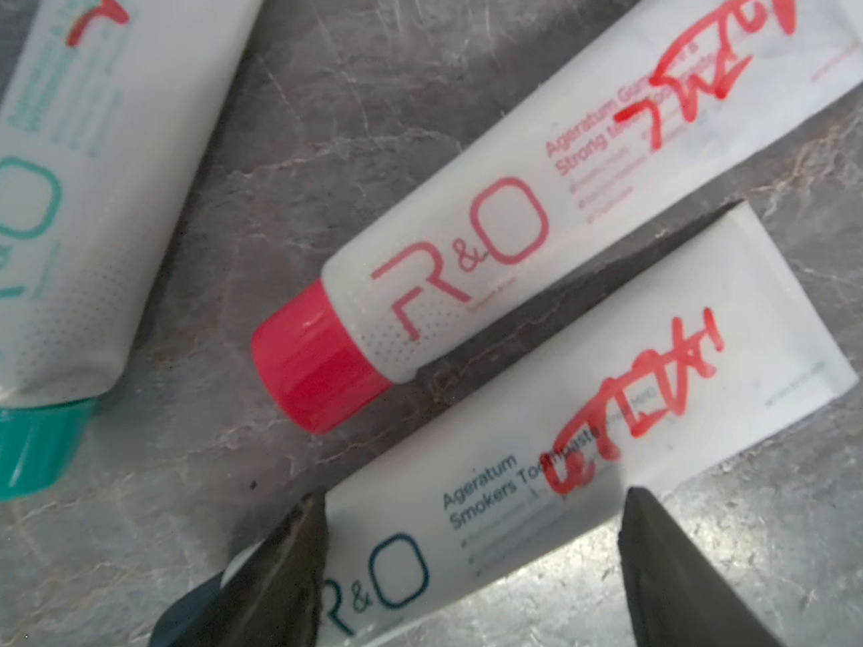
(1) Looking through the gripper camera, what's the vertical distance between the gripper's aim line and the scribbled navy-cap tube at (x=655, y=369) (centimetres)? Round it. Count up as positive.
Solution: +2
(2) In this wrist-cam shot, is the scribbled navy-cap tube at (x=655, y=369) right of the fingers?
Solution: yes
